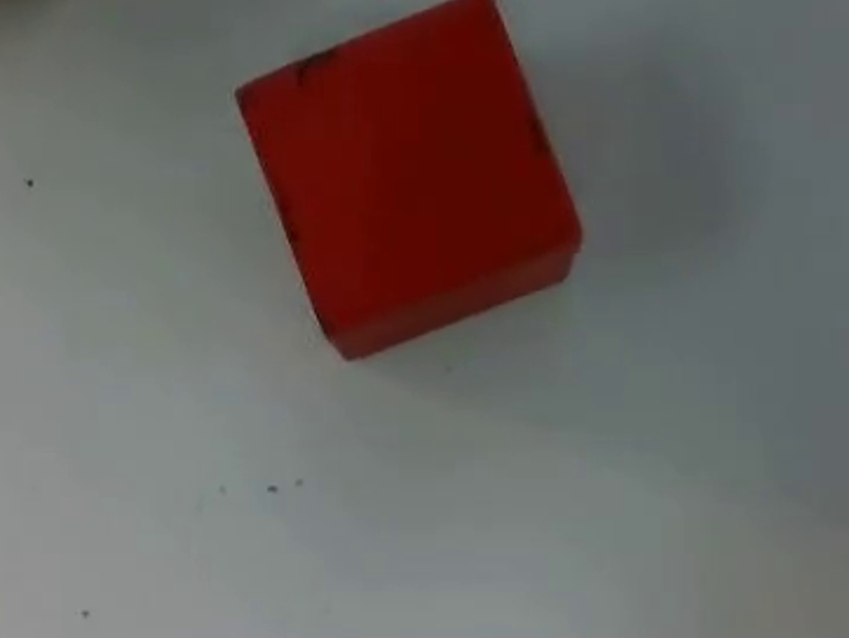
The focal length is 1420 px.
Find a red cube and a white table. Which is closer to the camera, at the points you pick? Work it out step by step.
Red cube: at (409, 172), depth ≈ 24.9 cm
White table: at (775, 578), depth ≈ 28.8 cm
Compare the depths: 24.9 < 28.8
Closer to the camera: red cube
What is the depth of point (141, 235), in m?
0.301
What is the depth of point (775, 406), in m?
0.291
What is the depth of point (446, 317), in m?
0.282
